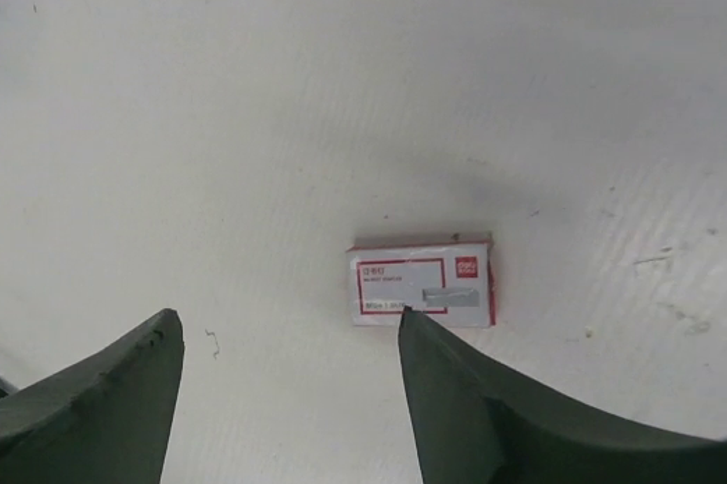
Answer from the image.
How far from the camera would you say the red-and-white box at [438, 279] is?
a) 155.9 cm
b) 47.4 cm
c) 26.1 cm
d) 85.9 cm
c) 26.1 cm
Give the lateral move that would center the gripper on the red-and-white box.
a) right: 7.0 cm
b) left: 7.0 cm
a) right: 7.0 cm
